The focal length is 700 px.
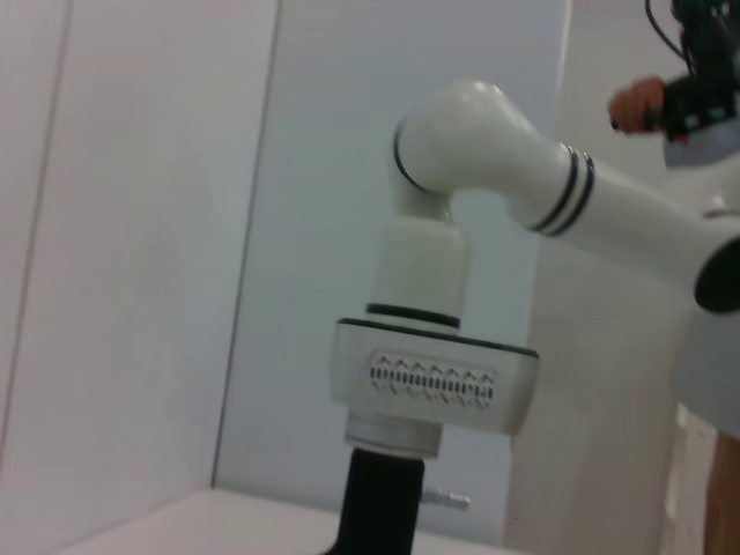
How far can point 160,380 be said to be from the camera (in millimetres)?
789

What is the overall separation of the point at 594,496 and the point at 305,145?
1.37 m

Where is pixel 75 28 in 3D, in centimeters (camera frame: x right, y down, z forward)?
(-24.1, -21.3, 59.8)

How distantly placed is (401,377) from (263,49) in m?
0.65

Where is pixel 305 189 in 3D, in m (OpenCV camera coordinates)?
(-0.077, -0.126, 0.962)

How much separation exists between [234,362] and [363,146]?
0.34 metres

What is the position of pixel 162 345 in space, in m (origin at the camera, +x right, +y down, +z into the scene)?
(-0.222, 0.071, 0.787)

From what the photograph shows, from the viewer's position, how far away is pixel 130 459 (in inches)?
29.62

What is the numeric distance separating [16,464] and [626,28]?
5.959 feet

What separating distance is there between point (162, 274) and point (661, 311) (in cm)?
148.8

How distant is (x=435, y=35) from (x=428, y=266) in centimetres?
57.1

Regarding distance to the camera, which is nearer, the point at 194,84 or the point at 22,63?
the point at 22,63

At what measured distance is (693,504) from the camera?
1.78 meters

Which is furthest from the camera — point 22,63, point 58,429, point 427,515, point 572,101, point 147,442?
point 572,101

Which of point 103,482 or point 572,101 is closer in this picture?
point 103,482

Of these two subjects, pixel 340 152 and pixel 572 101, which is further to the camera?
pixel 572 101

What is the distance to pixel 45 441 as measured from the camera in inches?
24.35

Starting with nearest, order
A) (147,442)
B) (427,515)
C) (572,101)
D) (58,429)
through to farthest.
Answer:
(58,429) → (147,442) → (427,515) → (572,101)

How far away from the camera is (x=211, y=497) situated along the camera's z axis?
90.3 centimetres

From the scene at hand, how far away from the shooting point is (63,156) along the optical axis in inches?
23.58

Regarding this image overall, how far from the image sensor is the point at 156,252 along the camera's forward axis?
2.475ft

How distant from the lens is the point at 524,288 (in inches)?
36.16

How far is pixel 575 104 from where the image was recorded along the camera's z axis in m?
1.90
